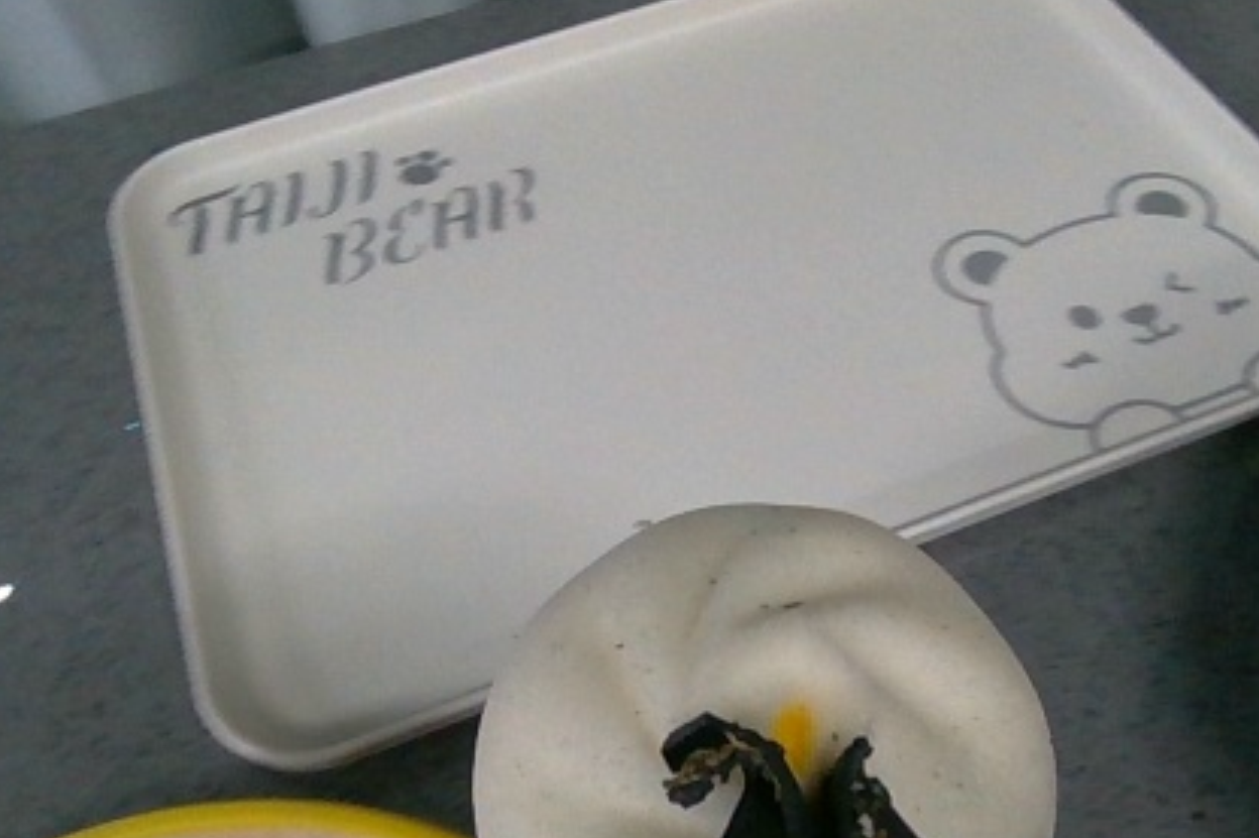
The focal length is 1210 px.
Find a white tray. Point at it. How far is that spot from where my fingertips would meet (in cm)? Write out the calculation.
Where the fingertips would meet: pixel (789, 814), depth ≈ 10.2 cm
White tray: pixel (794, 231), depth ≈ 41.5 cm
Forward = object depth − fingertip depth = 41.5 − 10.2 = 31.3 cm
Right of the fingertips ≈ 2.9 cm
Down from the fingertips ≈ -13.4 cm
Distance = √(forward² + right² + down²) = √(31.3² + 2.9² + (-13.4)²) = 34.2 cm
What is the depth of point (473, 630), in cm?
33.3
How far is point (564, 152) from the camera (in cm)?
44.5
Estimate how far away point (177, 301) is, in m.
0.413
